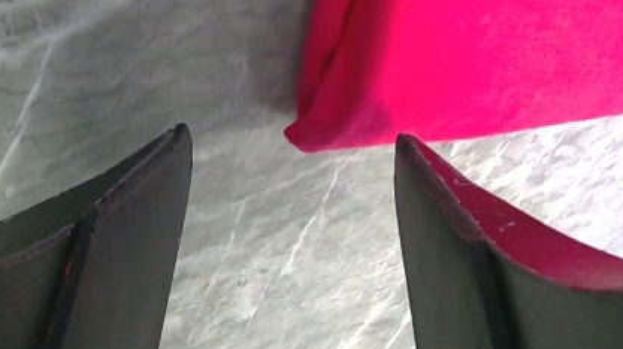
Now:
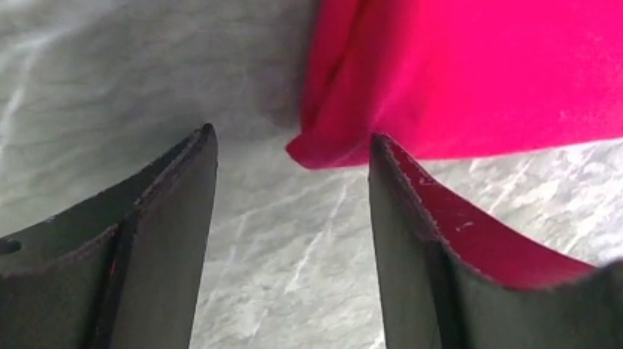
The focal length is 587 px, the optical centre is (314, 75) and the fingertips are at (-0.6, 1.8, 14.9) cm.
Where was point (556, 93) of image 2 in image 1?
[531, 77]
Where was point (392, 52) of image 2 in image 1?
[382, 41]
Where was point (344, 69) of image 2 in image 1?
[337, 59]
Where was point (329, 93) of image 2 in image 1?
[323, 81]
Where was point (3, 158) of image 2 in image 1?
[20, 149]
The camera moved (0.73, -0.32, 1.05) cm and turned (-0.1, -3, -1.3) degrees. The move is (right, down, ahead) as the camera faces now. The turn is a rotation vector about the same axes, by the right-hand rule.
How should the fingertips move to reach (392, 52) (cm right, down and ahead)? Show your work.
Same point in image 1: (382, 41)
Lens distortion: small
With the camera's turn undone = (382, 41) rotated by (0.1, 3, 1.3) degrees = (414, 42)
Parallax in x = 414 - 392 = 22 px
Pixels from centre = 414 - 314 = 100 px
Depth = (focal length * move right - pixels from centre * move ahead) / parallax = (587 * 0.73 - 100 * 1.05) / 22 = (428.51 - 105) / 22 = 323.51 / 22 = 14.7 cm
Right of the camera = (x - centre x) * depth / focal length = (392 - 314) * 14.7 / 587 = 2.0 cm
Down from the camera = (y - centre y) * depth / focal length = (52 - 75) * 14.7 / 587 = -0.6 cm
Offset = (right, down, depth) - fingertips = (2.0, -0.6, 14.7) - (-0.6, 1.8, 14.9) = (2.6, -2.4, -0.2) cm
Would the fingertips close on that exact spot? no
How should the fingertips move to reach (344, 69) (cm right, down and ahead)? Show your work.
Same point in image 1: (337, 59)
Lens distortion: small
With the camera's turn undone = (337, 59) rotated by (0.1, 3, 1.3) degrees = (368, 59)
Parallax in x = 368 - 344 = 24 px
Pixels from centre = 368 - 314 = 54 px
Depth = (focal length * move right - pixels from centre * move ahead) / parallax = (587 * 0.73 - 54 * 1.05) / 24 = (428.51 - 56.7) / 24 = 371.81 / 24 = 15.5 cm
Right of the camera = (x - centre x) * depth / focal length = (344 - 314) * 15.5 / 587 = 0.8 cm
Down from the camera = (y - centre y) * depth / focal length = (69 - 75) * 15.5 / 587 = -0.2 cm
Offset = (right, down, depth) - fingertips = (0.8, -0.2, 15.5) - (-0.6, 1.8, 14.9) = (1.4, -2.0, 0.6) cm
Would the fingertips close on that exact spot? no
